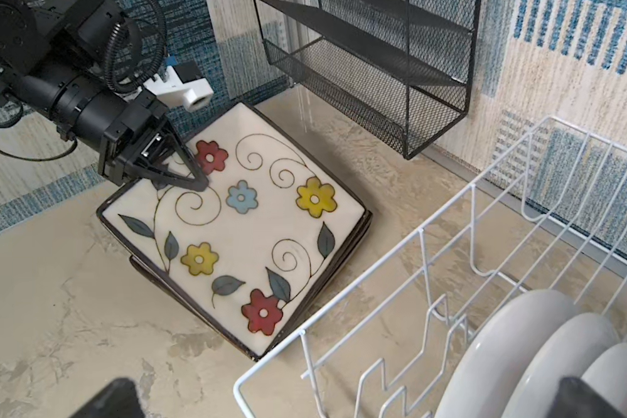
[request] Under 20 centimetres from my fingertips to the square plate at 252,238? Return a boolean.
[reply] false
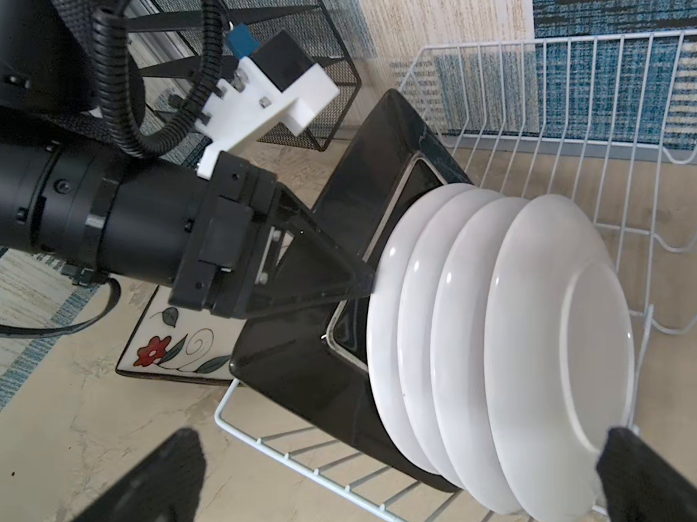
[request] Under 30 centimetres from my fingertips to the black-backed square plate at 306,381? Return a boolean.
[reply] true
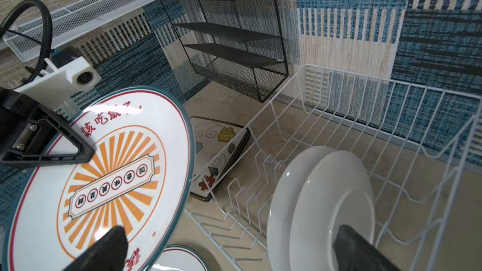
[request] Under 30 centimetres from my fingertips to the racked plates at 325,221? Return a boolean.
[reply] true
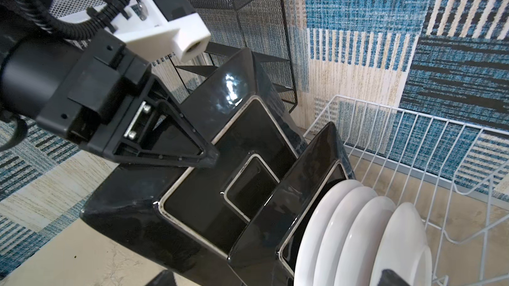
[request] Under 26 centimetres from my fingertips to the square plate at 138,213? Return a boolean.
[reply] true
